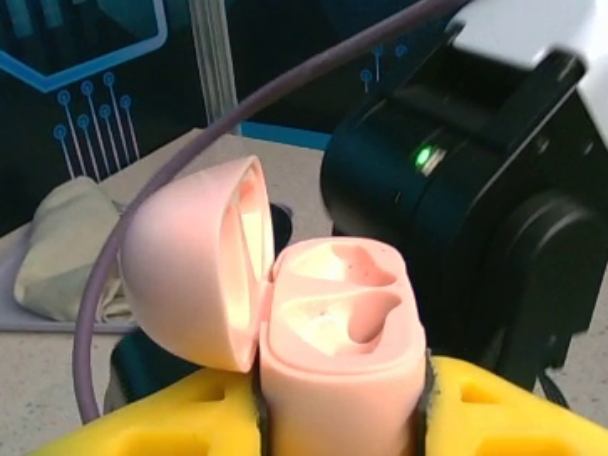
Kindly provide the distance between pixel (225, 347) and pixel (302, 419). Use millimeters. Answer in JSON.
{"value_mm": 12}

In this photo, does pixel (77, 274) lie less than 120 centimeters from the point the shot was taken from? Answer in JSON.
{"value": true}

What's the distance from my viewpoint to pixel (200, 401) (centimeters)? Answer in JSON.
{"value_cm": 7.8}

